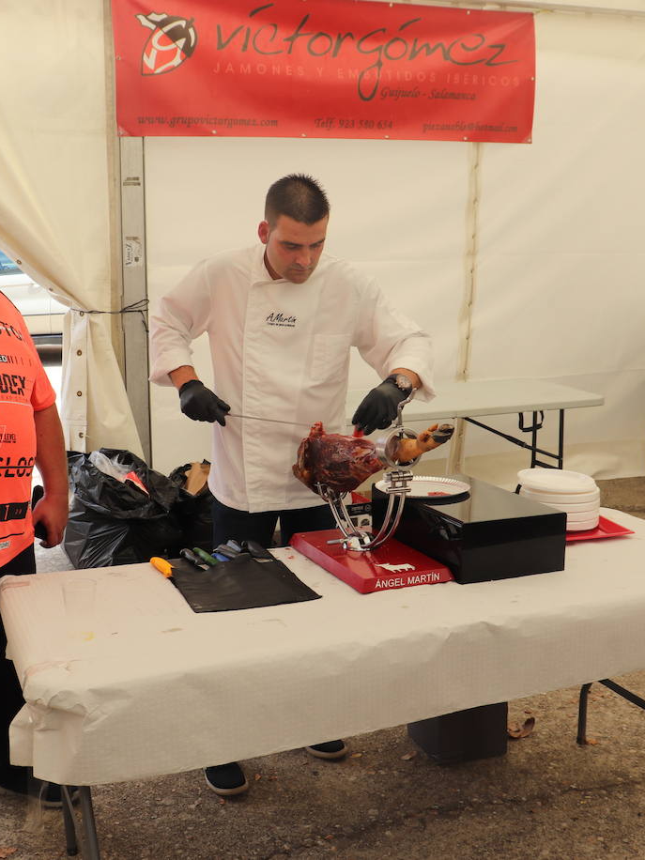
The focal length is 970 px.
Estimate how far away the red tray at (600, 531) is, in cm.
243.9
